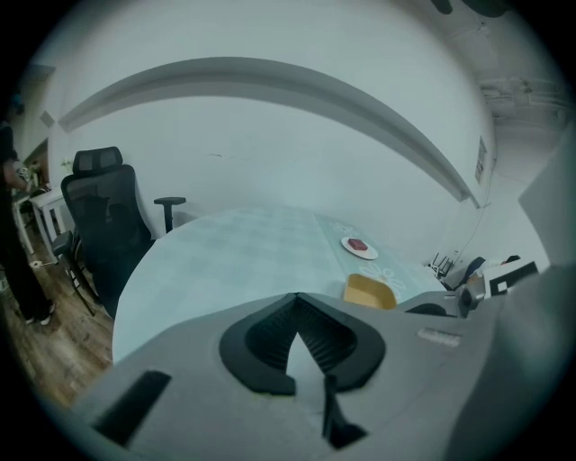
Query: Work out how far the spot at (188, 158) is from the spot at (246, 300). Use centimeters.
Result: 87.8
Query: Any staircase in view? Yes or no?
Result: No.
